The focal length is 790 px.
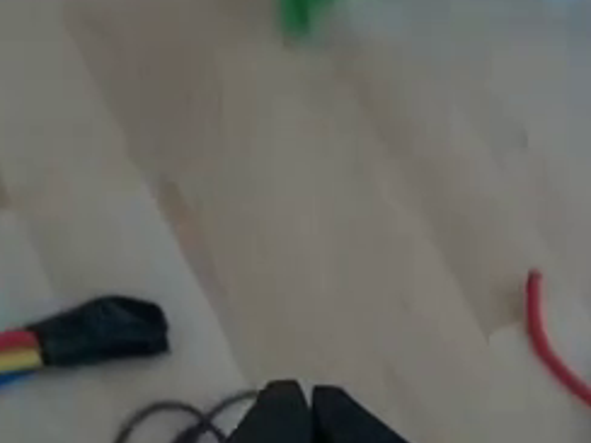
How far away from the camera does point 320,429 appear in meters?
0.09

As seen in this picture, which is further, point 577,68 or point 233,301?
point 577,68

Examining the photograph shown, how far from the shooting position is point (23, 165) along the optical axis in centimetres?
25.4

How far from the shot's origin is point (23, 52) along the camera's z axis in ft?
0.88

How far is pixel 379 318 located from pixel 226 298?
0.05 metres

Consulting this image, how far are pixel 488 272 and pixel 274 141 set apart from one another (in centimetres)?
9.0

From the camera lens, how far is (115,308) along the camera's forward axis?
233 mm

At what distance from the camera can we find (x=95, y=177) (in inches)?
10.23

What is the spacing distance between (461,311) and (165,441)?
0.376ft

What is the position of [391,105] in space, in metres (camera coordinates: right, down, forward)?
(0.035, -0.043, 0.307)

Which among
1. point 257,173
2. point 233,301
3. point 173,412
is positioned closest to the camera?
point 173,412

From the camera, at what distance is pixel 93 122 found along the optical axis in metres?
0.27

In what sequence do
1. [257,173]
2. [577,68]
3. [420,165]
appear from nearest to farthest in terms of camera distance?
1. [257,173]
2. [420,165]
3. [577,68]

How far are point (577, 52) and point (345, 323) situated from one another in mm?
164

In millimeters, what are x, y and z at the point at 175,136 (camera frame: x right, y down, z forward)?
(-42, -29, 274)

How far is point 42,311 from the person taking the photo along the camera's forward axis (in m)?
0.24

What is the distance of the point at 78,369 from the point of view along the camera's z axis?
23.5 centimetres

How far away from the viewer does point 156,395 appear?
0.784 ft

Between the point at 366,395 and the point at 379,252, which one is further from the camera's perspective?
the point at 379,252

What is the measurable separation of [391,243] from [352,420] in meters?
0.20

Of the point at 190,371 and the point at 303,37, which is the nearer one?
the point at 190,371

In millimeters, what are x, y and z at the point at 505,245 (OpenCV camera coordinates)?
(76, 10, 299)

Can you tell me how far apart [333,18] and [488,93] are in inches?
2.67
